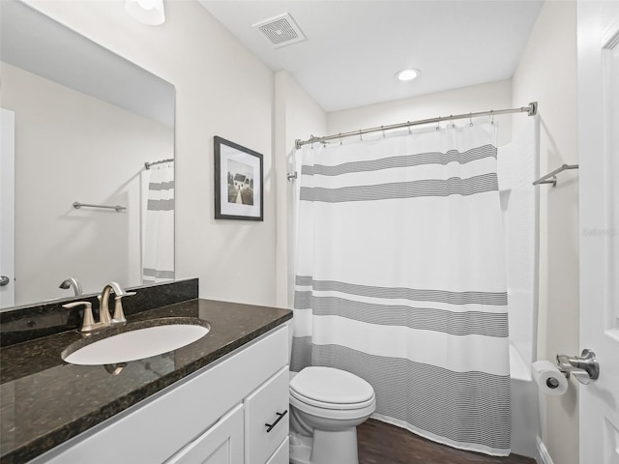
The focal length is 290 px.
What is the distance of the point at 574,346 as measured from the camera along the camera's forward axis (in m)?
1.18

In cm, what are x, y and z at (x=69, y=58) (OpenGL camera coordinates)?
(-86, 62, -102)

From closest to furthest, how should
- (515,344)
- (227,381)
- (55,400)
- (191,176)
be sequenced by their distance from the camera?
(55,400) → (227,381) → (191,176) → (515,344)

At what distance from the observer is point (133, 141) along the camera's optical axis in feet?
3.94

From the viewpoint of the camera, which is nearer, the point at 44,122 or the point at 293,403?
the point at 44,122

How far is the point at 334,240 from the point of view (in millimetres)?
2010

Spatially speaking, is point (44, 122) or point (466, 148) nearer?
point (44, 122)

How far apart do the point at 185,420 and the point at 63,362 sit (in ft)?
1.12

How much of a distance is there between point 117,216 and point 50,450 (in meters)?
0.88

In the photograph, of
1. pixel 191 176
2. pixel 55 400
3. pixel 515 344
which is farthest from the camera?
pixel 515 344

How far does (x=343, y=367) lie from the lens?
1.96m

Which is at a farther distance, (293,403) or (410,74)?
(410,74)

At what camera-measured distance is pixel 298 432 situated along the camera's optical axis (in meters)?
1.68

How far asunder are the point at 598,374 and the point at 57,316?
1508mm

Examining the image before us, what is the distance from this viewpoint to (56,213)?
3.15 ft

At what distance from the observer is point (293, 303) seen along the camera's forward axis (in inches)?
85.7

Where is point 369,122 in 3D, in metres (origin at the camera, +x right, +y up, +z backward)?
(0.59, 1.07, -2.79)

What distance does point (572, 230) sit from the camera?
1.22 metres

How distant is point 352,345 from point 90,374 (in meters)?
1.58

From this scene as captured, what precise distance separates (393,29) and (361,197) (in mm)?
1034

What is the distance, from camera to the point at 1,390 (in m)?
0.57

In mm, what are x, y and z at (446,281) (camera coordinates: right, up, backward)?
(808, -294, -1688)

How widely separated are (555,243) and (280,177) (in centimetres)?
170
